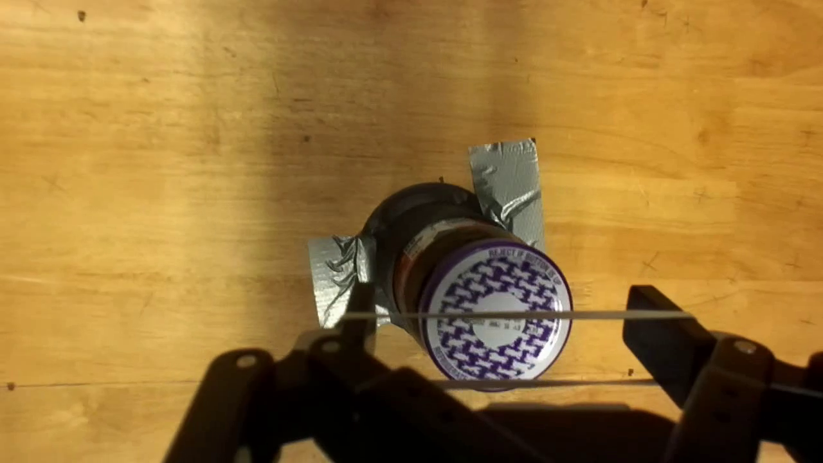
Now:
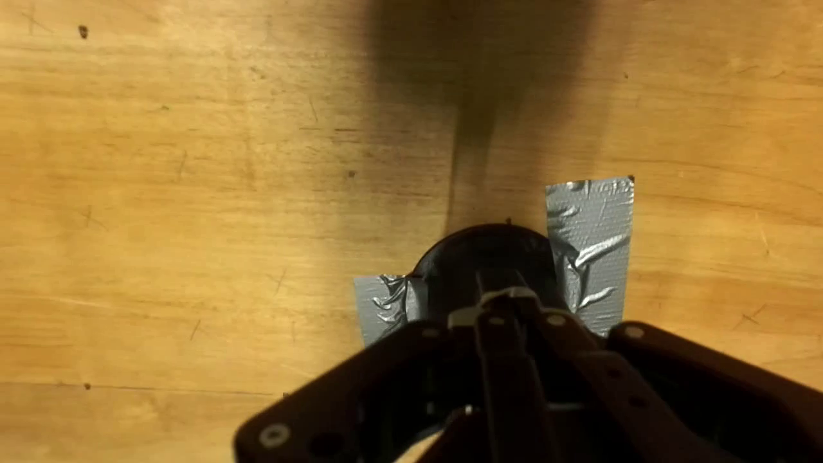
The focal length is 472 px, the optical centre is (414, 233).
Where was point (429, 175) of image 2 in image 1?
[373, 139]
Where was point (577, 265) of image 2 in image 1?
[502, 218]
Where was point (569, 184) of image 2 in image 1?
[486, 145]
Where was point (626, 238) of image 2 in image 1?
[537, 192]
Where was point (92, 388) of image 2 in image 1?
[17, 389]
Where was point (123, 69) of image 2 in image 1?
[112, 47]
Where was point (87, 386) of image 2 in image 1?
[11, 386]
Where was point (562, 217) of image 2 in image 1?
[484, 175]
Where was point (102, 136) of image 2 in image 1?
[82, 104]
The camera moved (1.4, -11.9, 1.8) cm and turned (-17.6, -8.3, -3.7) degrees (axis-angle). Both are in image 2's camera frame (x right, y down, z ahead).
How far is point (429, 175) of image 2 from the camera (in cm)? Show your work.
In image 1: (373, 139)
Lens distortion: small
Corrected for the turn = (373, 139) rotated by (17.6, 8.3, 3.7) degrees = (453, -28)
Disparity in y = -28 - 175 = -203 px
Pixels from centre = -28 - 233 = -261 px
Depth = (focal length * move down - pixels from centre * move ahead) / disparity = (472 * (-11.9) - (-261) * 1.8) / (-203) = (-5616.8 - (-469.8)) / (-203) = -5147 / (-203) = 25.4 cm
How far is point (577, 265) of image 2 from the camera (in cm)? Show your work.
In image 1: (502, 218)
Lens distortion: small
Corrected for the turn = (502, 218) rotated by (17.6, 8.3, 3.7) degrees = (589, 72)
Disparity in y = 72 - 265 = -193 px
Pixels from centre = 72 - 233 = -161 px
Depth = (focal length * move down - pixels from centre * move ahead) / disparity = (472 * (-11.9) - (-161) * 1.8) / (-193) = (-5616.8 - (-289.8)) / (-193) = -5327 / (-193) = 27.6 cm
